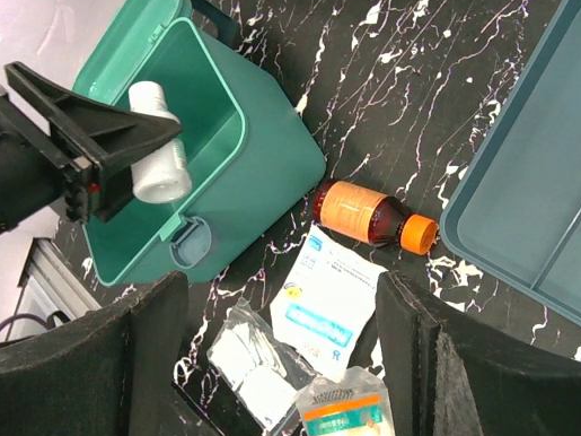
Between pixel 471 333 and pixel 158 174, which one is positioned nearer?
pixel 471 333

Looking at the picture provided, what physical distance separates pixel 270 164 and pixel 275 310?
0.466 ft

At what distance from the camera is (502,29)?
0.345 meters

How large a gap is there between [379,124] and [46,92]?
0.265 m

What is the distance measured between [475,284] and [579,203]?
91 millimetres

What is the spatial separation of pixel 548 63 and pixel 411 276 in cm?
19.0

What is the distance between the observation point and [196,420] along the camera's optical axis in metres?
0.494

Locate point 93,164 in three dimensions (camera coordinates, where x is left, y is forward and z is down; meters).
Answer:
(0.133, 0.304, -0.036)

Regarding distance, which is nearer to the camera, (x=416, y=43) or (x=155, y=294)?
(x=155, y=294)

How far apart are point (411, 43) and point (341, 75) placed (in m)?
0.072

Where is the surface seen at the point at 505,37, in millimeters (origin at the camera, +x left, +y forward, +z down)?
(-169, 343, -141)

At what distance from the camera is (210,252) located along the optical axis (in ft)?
1.191

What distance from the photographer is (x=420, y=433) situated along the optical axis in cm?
9.6

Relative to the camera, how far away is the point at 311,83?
1.483ft

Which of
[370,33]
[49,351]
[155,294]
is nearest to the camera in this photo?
[49,351]

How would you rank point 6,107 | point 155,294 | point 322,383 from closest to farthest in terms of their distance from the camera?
point 155,294 < point 6,107 < point 322,383

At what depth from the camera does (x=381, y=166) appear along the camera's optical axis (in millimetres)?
393

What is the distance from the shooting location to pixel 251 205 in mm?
398

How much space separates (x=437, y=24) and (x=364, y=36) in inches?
2.76

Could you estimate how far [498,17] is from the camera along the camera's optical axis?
34.8cm

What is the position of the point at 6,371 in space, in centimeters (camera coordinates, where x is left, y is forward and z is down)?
(4.1, 6.4, 2.2)

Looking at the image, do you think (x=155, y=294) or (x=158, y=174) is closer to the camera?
(x=155, y=294)

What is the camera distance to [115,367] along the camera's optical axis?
8.8cm
